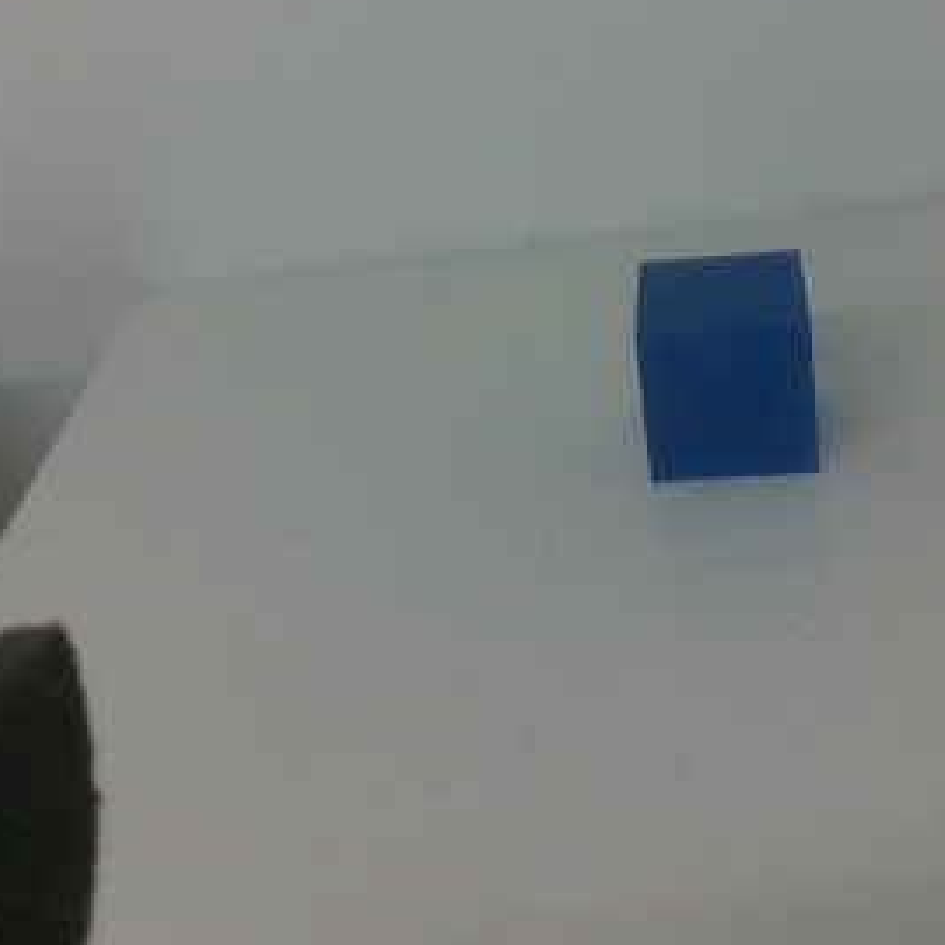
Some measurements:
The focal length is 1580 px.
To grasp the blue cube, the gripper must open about 4.8cm.
